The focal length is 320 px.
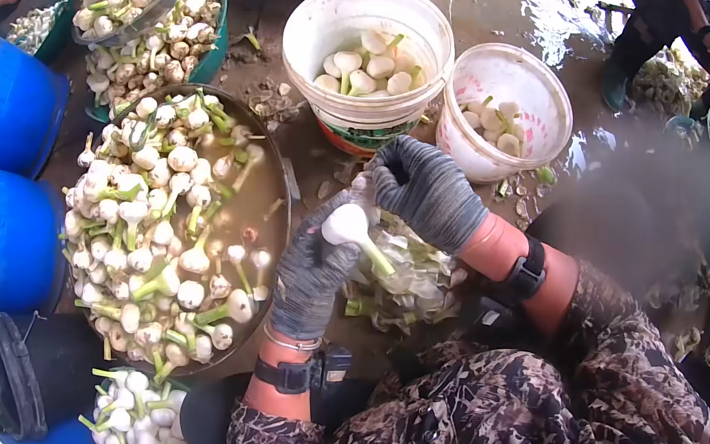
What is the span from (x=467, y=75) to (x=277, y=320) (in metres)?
0.631

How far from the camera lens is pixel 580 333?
25.1cm

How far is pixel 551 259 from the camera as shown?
0.270 meters

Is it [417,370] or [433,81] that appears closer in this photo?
[417,370]

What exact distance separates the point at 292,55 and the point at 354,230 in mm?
516

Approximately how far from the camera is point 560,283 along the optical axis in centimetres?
26.0

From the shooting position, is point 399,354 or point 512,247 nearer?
point 512,247

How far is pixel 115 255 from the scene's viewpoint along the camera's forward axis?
471 millimetres

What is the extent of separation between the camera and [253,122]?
0.574 m

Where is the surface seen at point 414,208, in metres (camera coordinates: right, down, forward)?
(0.053, -0.013, 0.282)

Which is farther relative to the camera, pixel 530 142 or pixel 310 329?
pixel 530 142

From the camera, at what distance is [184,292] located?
533 millimetres

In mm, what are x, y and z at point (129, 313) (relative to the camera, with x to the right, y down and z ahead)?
(-431, 169, 486)

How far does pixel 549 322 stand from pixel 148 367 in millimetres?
745

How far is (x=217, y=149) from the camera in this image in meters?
0.598

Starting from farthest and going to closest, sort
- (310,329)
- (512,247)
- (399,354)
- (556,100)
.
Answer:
1. (556,100)
2. (399,354)
3. (310,329)
4. (512,247)

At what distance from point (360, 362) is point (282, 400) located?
0.453 meters

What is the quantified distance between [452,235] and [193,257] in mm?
472

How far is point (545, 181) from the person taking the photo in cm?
72.4

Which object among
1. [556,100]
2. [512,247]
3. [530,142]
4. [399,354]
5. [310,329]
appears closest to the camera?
[512,247]

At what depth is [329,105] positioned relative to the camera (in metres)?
0.479

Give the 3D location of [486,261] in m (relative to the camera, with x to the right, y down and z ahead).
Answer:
(0.118, 0.034, 0.269)

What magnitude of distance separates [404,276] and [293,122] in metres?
0.459
